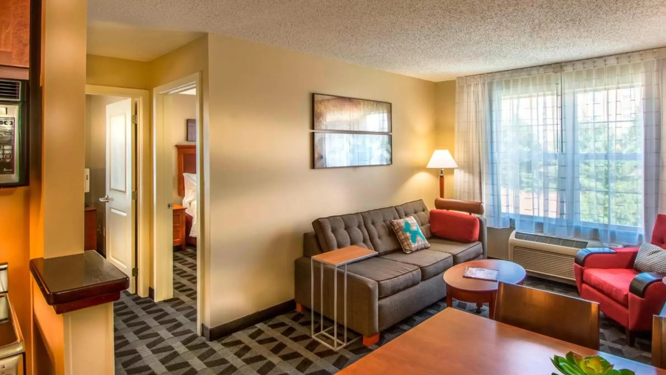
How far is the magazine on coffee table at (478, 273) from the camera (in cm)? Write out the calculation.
Endpoints: (464, 271), (497, 276)
Actual size ≈ 28.7 cm
Apparent size = √((497 - 464)² + (276 - 271)²) = 33 px
Focal length ≈ 370 px
Depth = focal length · actual size / apparent size = 370 · 28.7 / 33 = 321.8 cm
